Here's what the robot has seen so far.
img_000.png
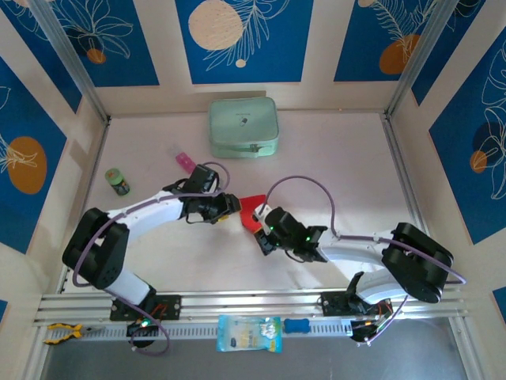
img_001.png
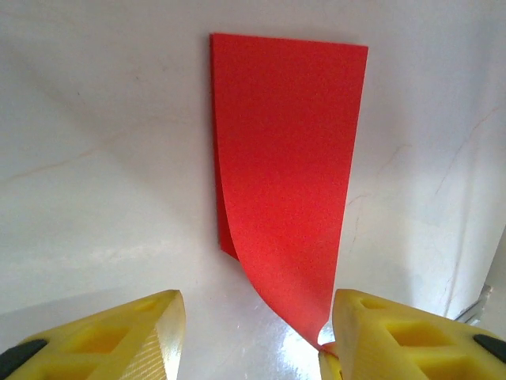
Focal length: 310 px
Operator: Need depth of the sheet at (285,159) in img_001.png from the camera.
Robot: Estimated at 16.8 cm.
